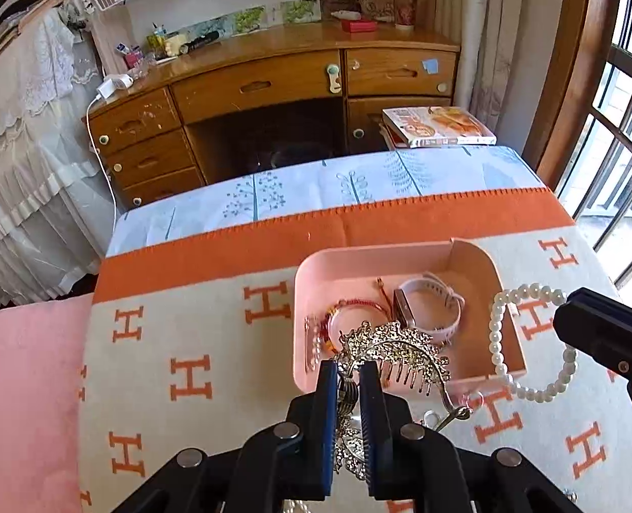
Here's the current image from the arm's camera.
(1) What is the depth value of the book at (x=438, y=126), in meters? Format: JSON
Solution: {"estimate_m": 0.667}
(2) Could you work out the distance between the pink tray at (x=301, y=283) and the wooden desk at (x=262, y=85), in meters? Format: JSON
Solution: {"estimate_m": 0.740}
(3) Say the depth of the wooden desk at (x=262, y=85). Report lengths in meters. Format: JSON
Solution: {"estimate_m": 0.786}
